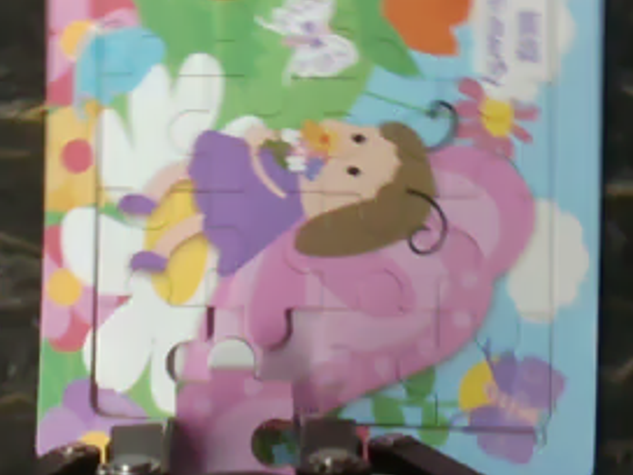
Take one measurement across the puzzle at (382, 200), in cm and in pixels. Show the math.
Real size ≈ 14.9 cm
Edges: (45, 194), (598, 205)
Size in the image = √((598 − 45)² + (205 − 194)²) = 553 px
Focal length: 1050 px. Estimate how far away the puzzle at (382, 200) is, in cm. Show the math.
Distance = focal length × real size / size in the image = 1050 × 14.9 / 553 = 28.3 cm
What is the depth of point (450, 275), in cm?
28.0
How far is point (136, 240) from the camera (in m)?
0.28
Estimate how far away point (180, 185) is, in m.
0.28
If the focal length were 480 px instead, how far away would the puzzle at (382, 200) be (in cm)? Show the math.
Distance = focal length × real size / size in the image = 480 × 14.9 / 553 = 12.9 cm
